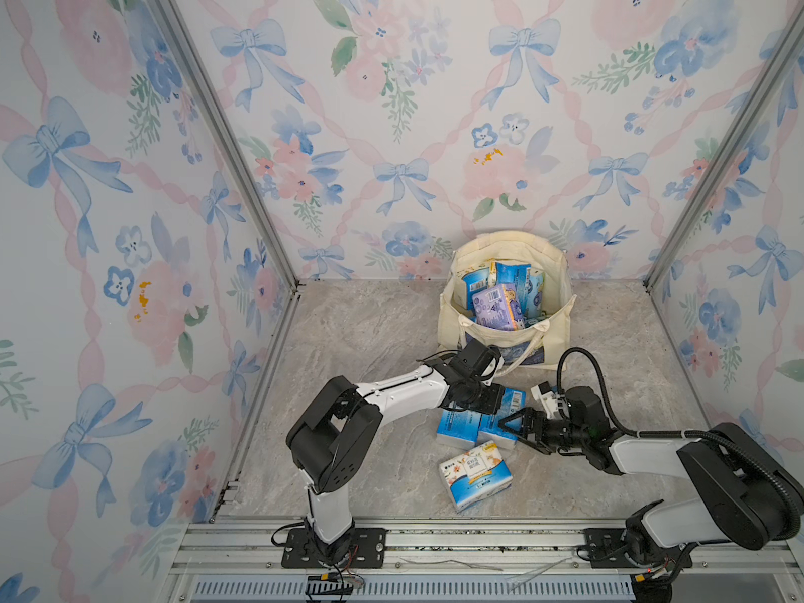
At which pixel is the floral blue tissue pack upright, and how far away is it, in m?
(534, 279), 0.963 m
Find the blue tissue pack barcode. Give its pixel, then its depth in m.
(506, 275), 0.904 m
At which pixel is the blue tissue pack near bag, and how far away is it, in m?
(476, 281), 0.955 m
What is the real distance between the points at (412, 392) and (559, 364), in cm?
40.1
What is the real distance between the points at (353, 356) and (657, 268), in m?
0.991
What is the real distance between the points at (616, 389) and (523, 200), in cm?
57.4
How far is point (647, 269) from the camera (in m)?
1.246
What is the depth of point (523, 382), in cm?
100.1
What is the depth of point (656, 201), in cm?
104.9
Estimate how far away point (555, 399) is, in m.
0.856
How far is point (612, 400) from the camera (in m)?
0.974
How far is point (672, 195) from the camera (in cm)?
103.5
